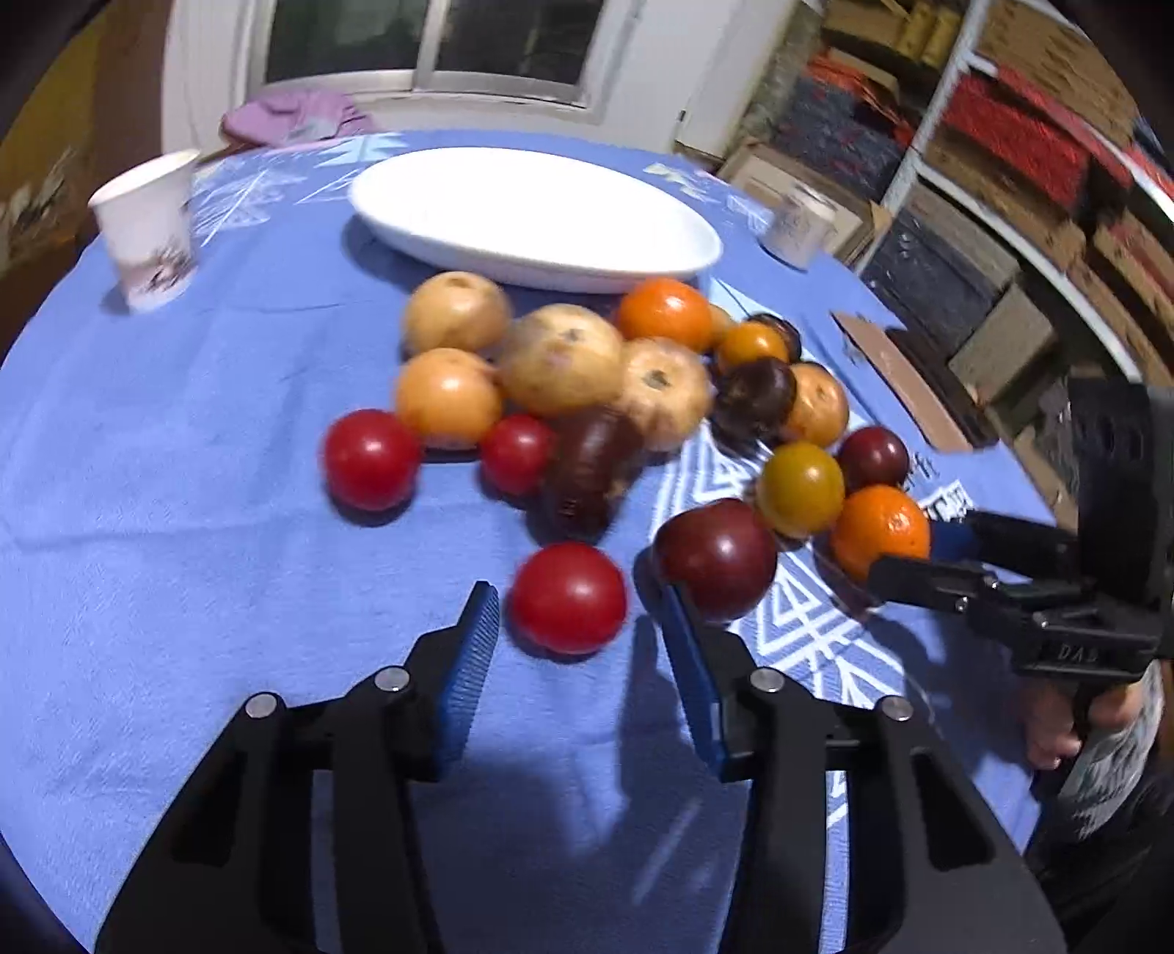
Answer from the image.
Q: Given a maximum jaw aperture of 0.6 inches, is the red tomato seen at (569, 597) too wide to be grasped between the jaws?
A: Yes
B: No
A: A
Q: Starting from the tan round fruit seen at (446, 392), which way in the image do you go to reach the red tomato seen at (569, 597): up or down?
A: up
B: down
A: B
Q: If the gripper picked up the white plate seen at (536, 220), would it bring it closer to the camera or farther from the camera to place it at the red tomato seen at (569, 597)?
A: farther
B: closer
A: B
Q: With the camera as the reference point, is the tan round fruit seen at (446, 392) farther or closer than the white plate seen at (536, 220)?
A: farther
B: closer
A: B
